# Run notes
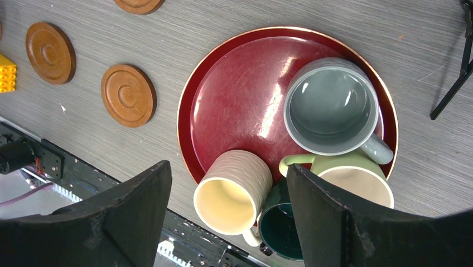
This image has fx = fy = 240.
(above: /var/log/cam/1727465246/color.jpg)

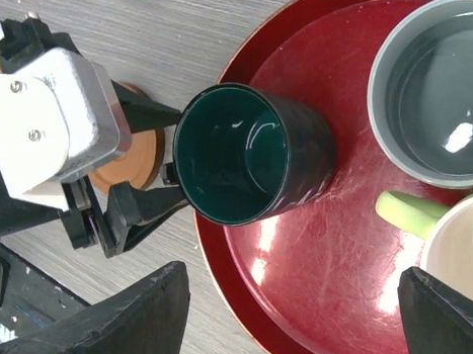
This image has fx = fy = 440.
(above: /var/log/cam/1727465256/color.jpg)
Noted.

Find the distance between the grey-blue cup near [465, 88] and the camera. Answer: 28.0 cm from the camera.
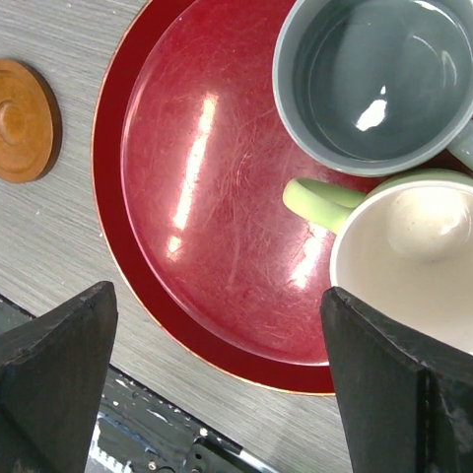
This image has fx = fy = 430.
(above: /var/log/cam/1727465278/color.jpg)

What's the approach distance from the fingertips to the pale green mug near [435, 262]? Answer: Estimated 7.7 cm.
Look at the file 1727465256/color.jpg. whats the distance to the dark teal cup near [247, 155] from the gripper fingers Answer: 20.7 cm away.
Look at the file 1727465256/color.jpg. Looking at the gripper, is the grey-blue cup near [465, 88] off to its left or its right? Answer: Hmm, right.
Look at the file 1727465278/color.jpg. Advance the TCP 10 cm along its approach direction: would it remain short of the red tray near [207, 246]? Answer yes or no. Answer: yes
